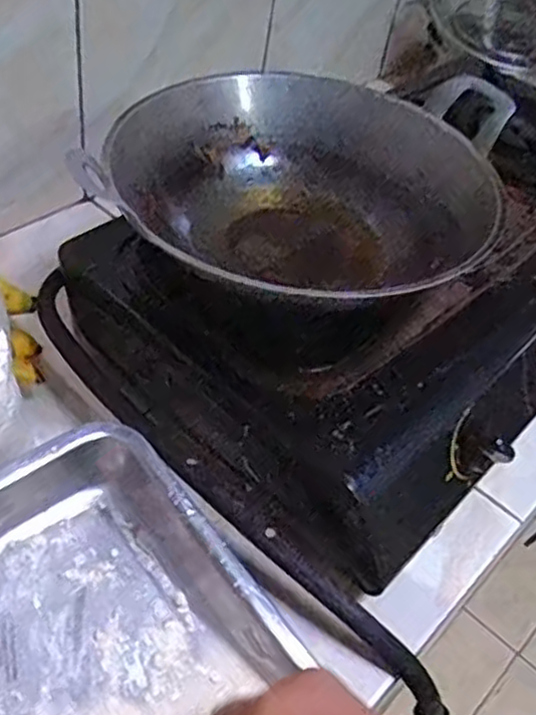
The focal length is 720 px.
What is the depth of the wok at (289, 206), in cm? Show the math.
Edges: (70, 175), (502, 184)
True span ≈ 34.5 cm
Span in pixels = √((502 − 70)² + (184 − 175)²) = 432 px
Depth = focal length × true span ÷ span in pixels = 720 × 34.5 ÷ 432 = 57.5 cm
